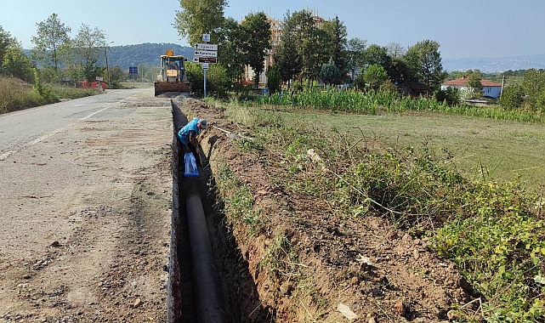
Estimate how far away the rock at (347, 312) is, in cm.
255.7
